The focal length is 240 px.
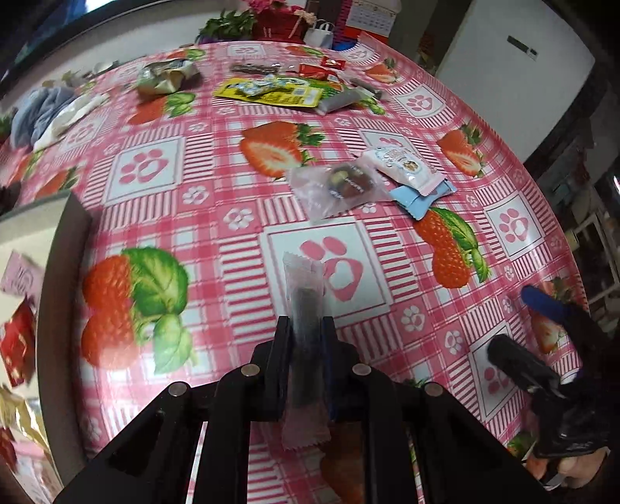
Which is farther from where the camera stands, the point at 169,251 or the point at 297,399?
the point at 169,251

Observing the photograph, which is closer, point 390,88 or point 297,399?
point 297,399

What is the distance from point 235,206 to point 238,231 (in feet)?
0.068

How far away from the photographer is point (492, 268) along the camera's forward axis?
184 mm

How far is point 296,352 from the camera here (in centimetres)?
11.4

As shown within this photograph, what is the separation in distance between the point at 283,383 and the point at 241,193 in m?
0.132

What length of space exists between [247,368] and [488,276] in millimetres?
223

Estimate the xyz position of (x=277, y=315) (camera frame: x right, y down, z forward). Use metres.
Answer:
(-0.015, 0.028, 0.130)

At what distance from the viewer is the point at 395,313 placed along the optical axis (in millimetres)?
145

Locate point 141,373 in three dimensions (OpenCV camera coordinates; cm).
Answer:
(-9.1, 6.0, 9.9)

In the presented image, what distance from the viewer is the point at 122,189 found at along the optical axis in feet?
0.474

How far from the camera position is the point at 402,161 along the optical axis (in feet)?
0.591

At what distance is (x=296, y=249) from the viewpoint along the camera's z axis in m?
0.150

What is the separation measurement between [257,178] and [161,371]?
0.481 ft

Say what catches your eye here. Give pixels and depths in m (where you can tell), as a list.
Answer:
- blue packet [419,198]: 0.178 m
- white-pink cranberry packet [403,167]: 0.178 m
- yellow packet [271,93]: 0.229 m
- grey tray [66,233]
- blue cloth [43,109]
- slim dark snack stick [304,295]: 0.120 m

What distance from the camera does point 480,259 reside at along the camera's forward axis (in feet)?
0.604

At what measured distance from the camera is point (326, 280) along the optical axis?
14.5cm

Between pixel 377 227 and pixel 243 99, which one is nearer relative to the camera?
pixel 377 227
